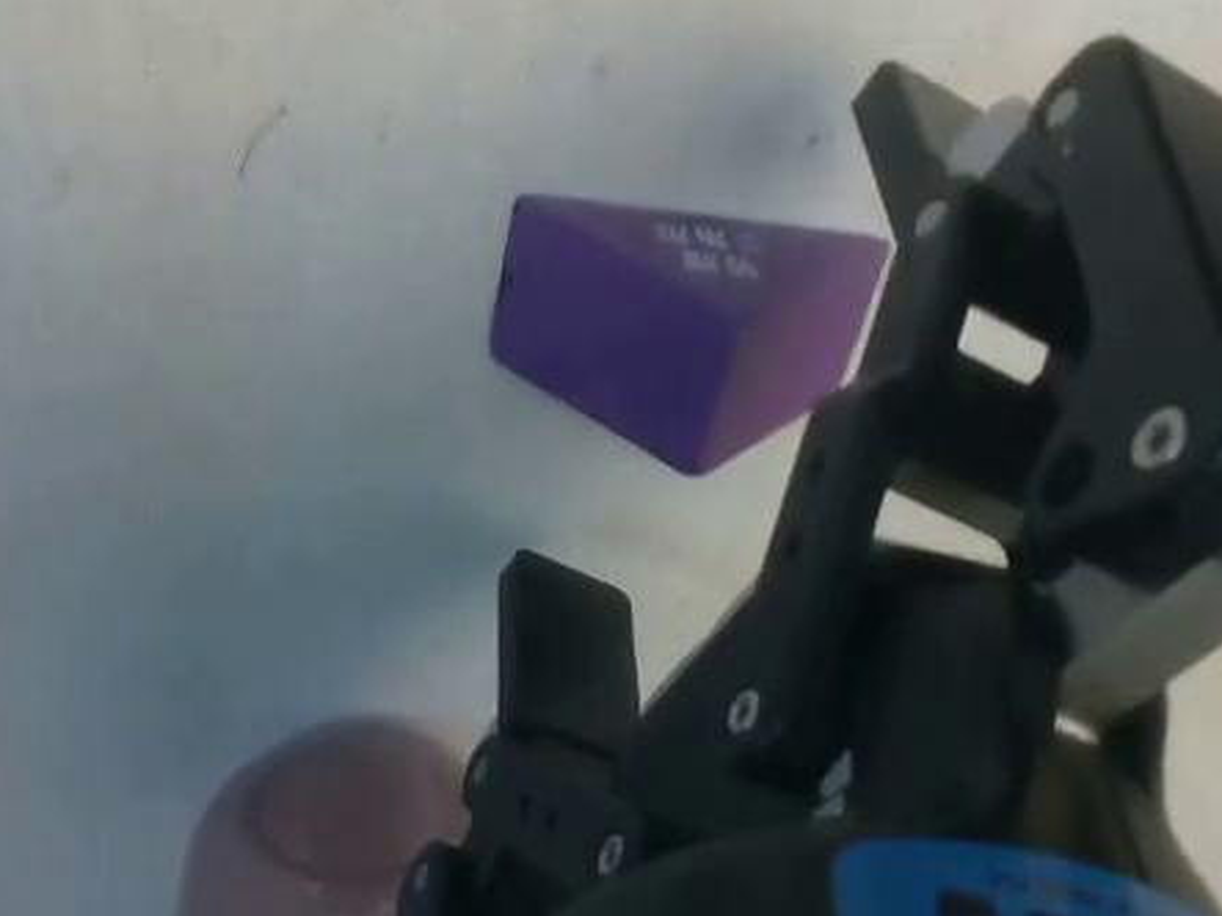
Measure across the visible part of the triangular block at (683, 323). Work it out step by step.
Real size ≈ 3.6 cm
Endpoints: (664, 460), (698, 217)
Apparent size = √((698 − 664)² + (460 − 217)²) = 245 px
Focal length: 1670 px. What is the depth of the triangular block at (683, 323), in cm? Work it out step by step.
Depth = focal length × real size ÷ apparent size = 1670 × 3.6 ÷ 245 = 24.5 cm
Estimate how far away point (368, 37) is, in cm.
23.4
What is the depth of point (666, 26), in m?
0.234
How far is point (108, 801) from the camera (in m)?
0.328
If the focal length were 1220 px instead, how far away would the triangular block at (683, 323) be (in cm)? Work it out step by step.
Depth = focal length × real size ÷ apparent size = 1220 × 3.6 ÷ 245 = 17.9 cm
